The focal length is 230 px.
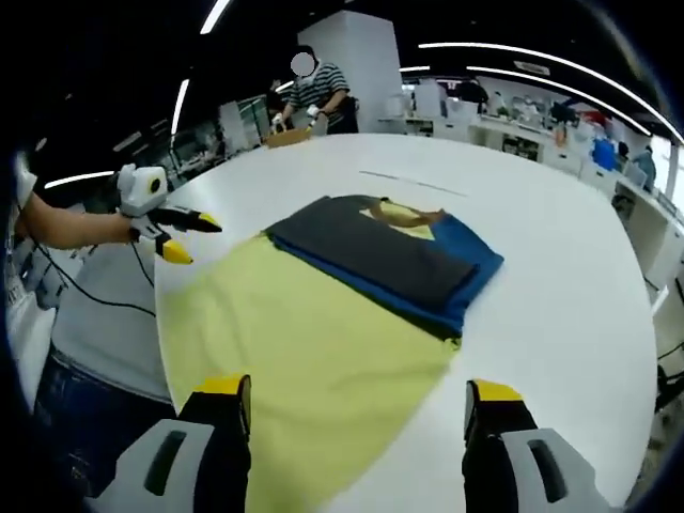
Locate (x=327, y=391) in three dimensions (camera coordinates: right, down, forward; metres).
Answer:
(-0.021, 0.097, 0.167)

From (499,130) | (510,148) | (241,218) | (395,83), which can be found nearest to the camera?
(241,218)

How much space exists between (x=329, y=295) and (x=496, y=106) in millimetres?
5913

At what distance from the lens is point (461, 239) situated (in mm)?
280

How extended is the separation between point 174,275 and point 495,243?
0.56 metres

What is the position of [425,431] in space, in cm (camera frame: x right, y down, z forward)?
(5.4, 11.7, 13.2)

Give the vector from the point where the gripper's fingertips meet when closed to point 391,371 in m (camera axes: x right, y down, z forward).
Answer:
(0.020, 0.026, 0.046)

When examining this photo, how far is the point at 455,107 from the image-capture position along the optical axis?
66.53 inches

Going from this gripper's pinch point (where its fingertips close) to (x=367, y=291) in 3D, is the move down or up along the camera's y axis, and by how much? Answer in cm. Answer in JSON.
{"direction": "up", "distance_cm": 3.7}

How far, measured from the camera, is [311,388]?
0.560ft

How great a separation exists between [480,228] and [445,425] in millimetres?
287

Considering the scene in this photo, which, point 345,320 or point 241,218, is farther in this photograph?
point 241,218

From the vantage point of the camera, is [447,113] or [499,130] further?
[447,113]

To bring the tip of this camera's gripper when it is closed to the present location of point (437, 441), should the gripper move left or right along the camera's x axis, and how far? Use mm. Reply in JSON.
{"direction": "right", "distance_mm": 50}

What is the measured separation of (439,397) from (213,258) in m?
0.40

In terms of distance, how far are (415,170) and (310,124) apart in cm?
113.9

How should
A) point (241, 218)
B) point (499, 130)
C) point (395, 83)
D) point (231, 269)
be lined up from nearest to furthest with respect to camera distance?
point (231, 269)
point (241, 218)
point (499, 130)
point (395, 83)

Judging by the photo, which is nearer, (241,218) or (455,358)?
(455,358)

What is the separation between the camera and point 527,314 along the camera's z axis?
185 mm

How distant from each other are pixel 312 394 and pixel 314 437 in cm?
3.8

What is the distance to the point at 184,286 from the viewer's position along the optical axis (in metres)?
0.30

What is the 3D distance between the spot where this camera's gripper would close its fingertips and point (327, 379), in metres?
0.07

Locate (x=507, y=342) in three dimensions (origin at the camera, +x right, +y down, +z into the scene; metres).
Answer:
(0.144, 0.065, 0.170)

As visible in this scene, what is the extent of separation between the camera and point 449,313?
0.650 ft

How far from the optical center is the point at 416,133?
275.4 cm

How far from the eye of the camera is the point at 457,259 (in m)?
0.25

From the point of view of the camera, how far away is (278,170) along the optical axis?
742 millimetres
